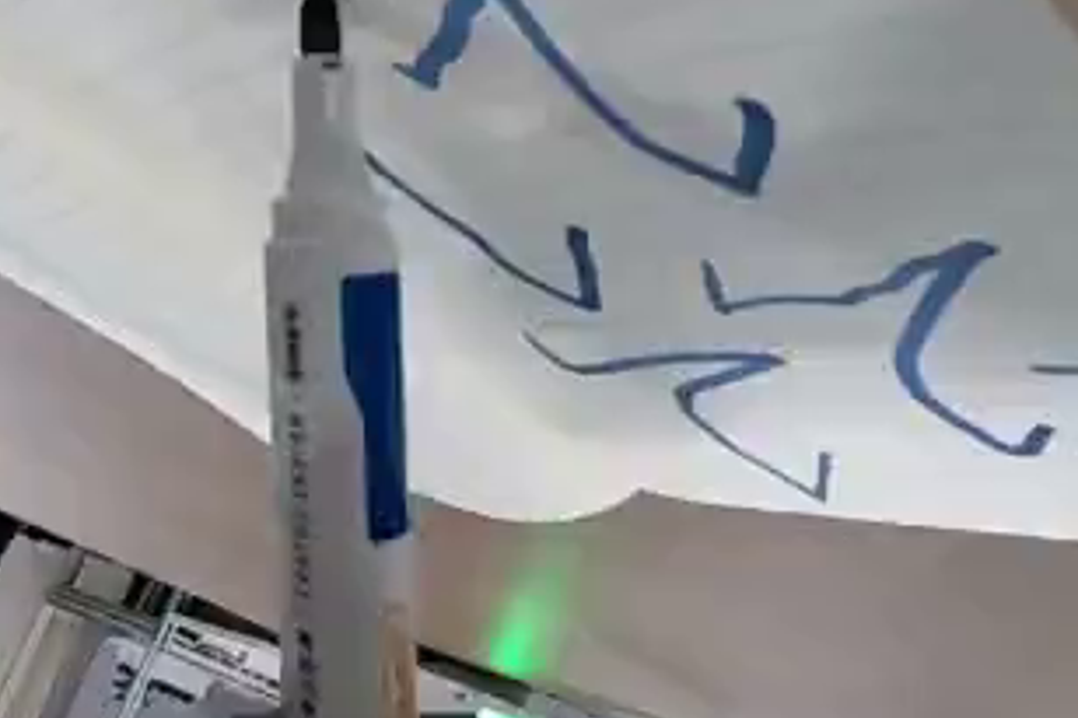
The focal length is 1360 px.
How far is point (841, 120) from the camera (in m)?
0.128
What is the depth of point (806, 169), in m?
0.139
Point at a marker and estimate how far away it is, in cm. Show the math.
Pixel: (330, 260)
Endpoints: (290, 561), (409, 556)
Apparent size = sqrt((409 - 290)^2 + (561 - 556)^2) = 119 px
Real size ≈ 1.2 cm
Depth = focal length * real size / apparent size = 1360 * 1.2 / 119 = 13.7 cm
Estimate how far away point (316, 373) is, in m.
0.130
